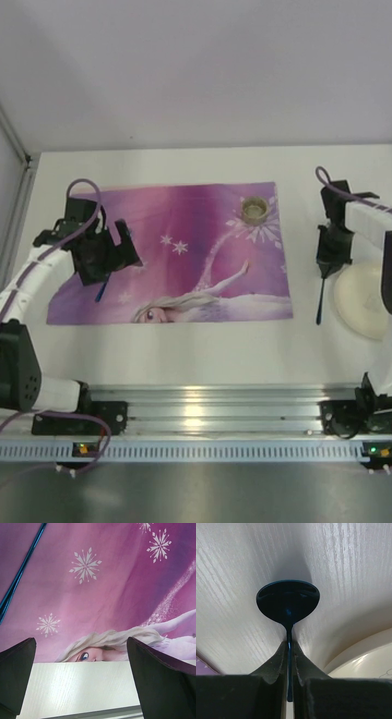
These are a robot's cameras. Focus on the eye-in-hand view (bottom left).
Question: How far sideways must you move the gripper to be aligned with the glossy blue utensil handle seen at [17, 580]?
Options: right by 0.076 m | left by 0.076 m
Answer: left by 0.076 m

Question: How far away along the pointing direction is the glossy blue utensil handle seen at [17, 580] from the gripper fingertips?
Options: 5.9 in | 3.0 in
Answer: 3.0 in

